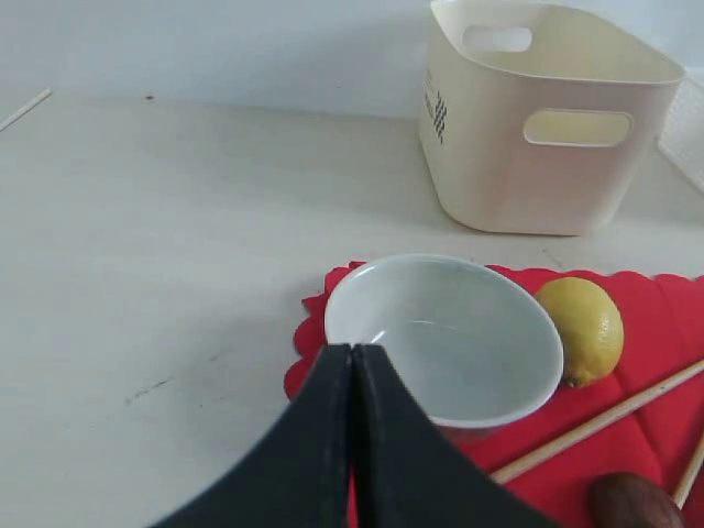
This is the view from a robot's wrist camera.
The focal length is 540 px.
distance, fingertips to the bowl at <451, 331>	24.0 centimetres
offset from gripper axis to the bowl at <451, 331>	6.4 centimetres right, 10.6 centimetres down
